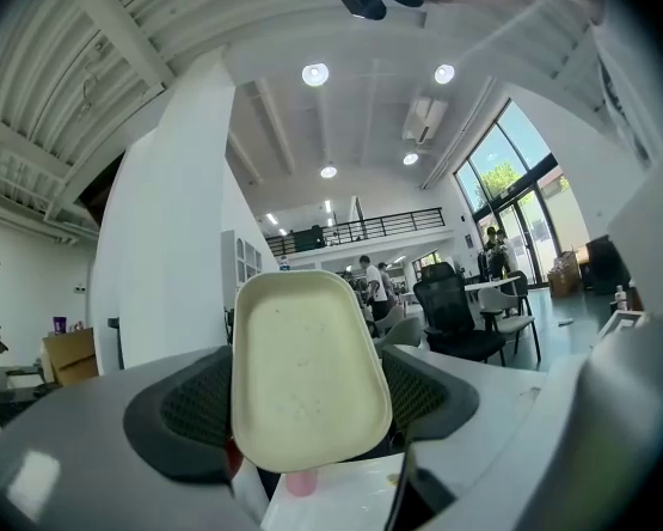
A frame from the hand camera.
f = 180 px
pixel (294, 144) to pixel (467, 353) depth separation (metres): 4.3
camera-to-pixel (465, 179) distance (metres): 5.3
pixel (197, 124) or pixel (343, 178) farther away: pixel (343, 178)
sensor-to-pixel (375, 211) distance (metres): 6.7
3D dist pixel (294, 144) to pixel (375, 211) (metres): 3.8
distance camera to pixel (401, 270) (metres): 7.5
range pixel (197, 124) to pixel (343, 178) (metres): 7.0
